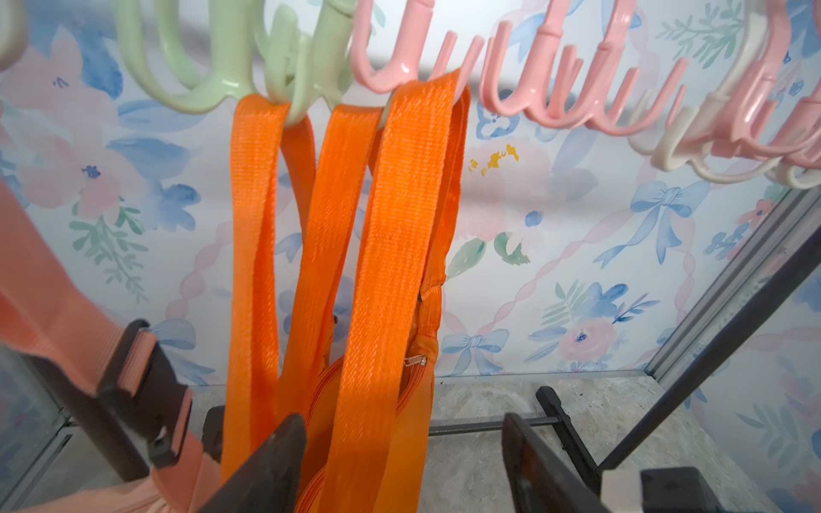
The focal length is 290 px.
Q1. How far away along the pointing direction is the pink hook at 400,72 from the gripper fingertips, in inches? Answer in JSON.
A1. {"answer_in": 3.3}

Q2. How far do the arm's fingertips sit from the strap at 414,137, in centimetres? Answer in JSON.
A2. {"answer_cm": 9.6}

